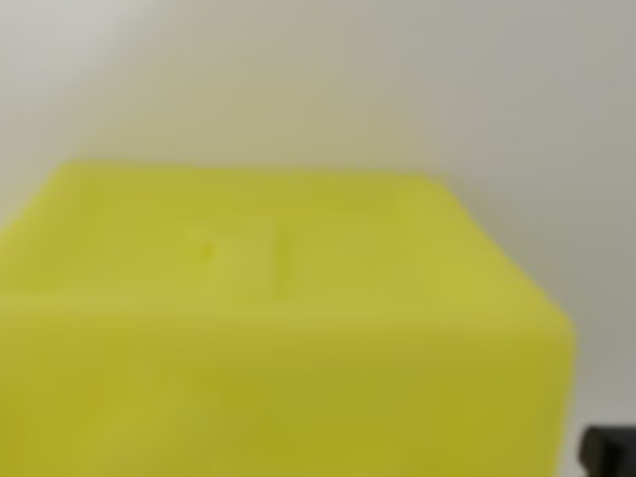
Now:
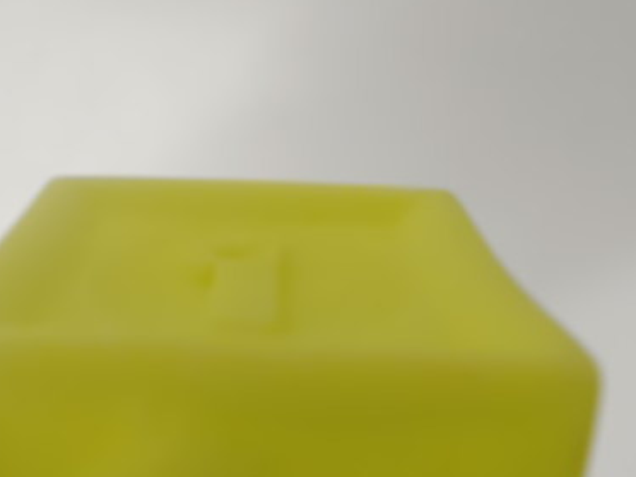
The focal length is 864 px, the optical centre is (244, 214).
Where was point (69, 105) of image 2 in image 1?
out of view
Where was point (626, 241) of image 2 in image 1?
out of view
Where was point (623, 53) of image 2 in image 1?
out of view
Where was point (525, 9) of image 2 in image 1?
out of view
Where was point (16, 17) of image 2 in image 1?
out of view
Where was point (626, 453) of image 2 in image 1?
out of view
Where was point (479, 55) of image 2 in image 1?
out of view
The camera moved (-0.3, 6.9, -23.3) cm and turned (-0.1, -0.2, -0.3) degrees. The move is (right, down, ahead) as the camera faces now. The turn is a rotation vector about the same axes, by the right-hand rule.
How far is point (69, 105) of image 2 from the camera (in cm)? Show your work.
In image 1: out of view, so can't triangulate
Depth by eye ~ 36.7 cm
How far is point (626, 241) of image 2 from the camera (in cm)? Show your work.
In image 1: out of view, so can't triangulate
Depth by eye ~ 38.3 cm
